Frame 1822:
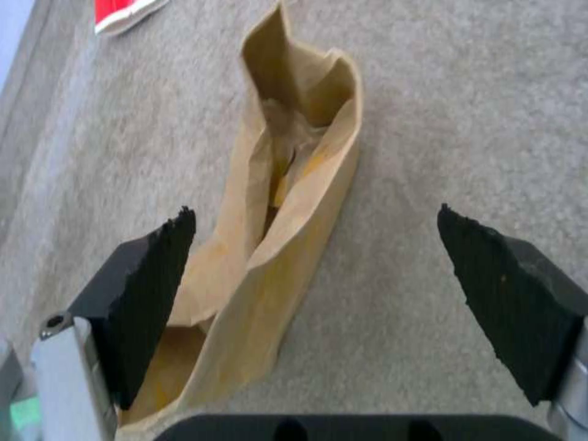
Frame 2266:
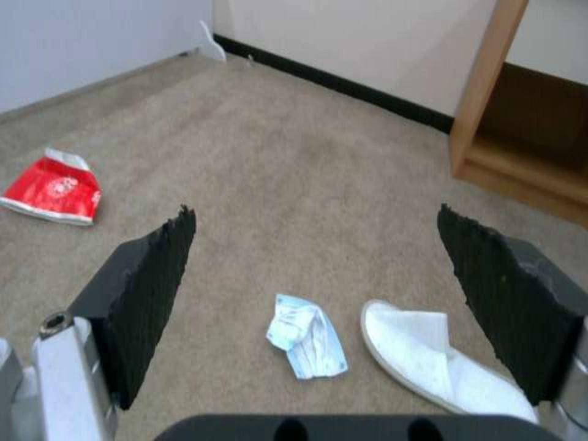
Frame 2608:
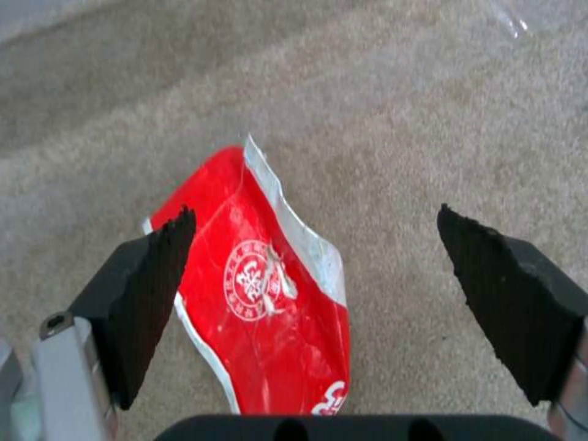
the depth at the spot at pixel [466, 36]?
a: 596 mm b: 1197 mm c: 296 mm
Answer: c
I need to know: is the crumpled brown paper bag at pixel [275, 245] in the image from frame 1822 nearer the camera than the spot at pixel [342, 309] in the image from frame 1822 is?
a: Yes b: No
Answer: a
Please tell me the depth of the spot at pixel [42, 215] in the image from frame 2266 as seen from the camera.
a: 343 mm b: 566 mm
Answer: b
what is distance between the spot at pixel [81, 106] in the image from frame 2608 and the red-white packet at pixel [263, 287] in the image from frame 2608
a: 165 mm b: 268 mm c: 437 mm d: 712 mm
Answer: b
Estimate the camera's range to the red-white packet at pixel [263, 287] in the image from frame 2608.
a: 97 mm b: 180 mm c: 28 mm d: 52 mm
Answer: b
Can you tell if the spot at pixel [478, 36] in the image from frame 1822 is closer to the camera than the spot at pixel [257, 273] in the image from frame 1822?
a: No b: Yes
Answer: a
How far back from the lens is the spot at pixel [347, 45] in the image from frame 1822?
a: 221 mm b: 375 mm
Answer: a
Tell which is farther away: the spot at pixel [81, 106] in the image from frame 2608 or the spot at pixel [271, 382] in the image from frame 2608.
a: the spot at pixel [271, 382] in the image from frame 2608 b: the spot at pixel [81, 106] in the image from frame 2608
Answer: b
